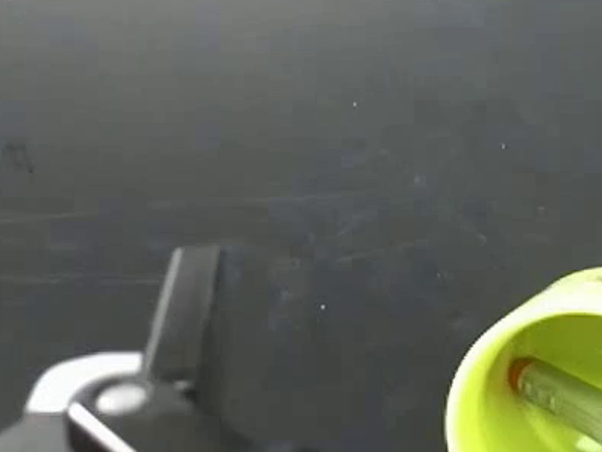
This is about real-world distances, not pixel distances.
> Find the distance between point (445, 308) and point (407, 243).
3.1 cm.
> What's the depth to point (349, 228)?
47.2 cm.
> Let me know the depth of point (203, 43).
49.1 cm.
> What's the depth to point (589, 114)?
43.1 cm.
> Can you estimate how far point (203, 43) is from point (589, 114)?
17.1 cm.
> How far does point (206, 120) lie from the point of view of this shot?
49.4 cm.
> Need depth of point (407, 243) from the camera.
46.3 cm.
